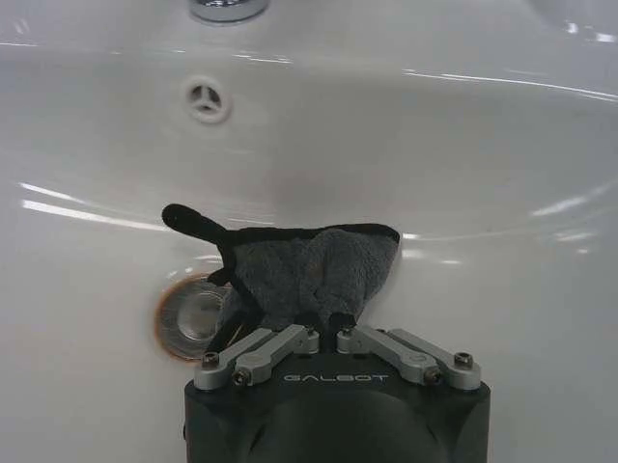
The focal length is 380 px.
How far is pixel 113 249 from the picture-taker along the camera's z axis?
0.293 metres

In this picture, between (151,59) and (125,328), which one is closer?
(151,59)

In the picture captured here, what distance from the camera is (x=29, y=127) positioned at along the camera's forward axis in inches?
10.60

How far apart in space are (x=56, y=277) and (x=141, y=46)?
7.16 inches

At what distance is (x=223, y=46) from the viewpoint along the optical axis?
0.227 metres

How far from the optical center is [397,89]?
214 mm

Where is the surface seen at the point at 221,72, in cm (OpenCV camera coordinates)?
(-5.0, -9.7, 22.6)

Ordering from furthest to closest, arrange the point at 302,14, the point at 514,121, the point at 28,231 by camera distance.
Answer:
the point at 28,231, the point at 302,14, the point at 514,121

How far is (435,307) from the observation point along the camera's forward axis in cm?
25.3

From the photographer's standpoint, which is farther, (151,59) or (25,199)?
(25,199)

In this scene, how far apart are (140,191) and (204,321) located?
0.380 ft

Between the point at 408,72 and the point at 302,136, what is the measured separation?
7.2cm

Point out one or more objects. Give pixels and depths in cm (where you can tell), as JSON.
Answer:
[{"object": "white washbasin", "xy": [502, 174]}, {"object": "dark grey towel", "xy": [304, 270]}, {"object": "drain", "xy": [191, 313], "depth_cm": 25.3}]

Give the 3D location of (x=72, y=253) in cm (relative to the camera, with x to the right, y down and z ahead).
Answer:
(-18.1, 1.5, 29.2)

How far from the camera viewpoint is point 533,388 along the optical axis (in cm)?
21.9

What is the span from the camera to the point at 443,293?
254 millimetres

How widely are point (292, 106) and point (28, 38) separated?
0.173m

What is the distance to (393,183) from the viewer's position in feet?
0.812
